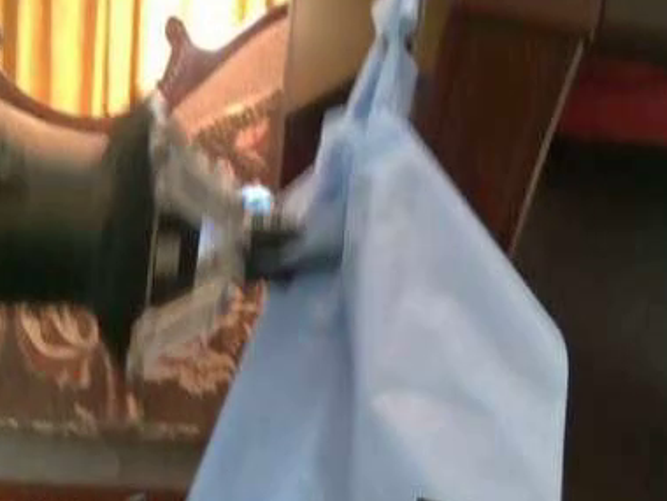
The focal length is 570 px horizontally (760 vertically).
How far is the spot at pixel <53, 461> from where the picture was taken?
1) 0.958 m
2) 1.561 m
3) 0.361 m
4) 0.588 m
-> 1
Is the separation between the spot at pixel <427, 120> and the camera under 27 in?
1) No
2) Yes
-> 2
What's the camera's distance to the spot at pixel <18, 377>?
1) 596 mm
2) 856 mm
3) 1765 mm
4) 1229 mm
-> 2
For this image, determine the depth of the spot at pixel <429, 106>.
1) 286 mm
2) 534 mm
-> 1
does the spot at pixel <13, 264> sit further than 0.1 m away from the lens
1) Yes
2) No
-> 1
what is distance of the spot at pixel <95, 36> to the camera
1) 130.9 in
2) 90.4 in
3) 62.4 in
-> 2
